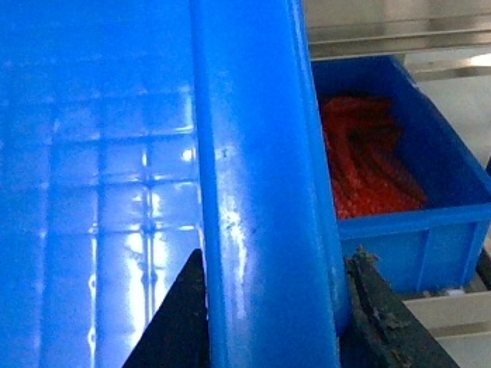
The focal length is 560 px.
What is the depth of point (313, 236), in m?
0.078
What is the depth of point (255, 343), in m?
0.071
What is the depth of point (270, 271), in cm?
7.6
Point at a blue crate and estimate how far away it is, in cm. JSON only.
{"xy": [426, 249], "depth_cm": 81.0}
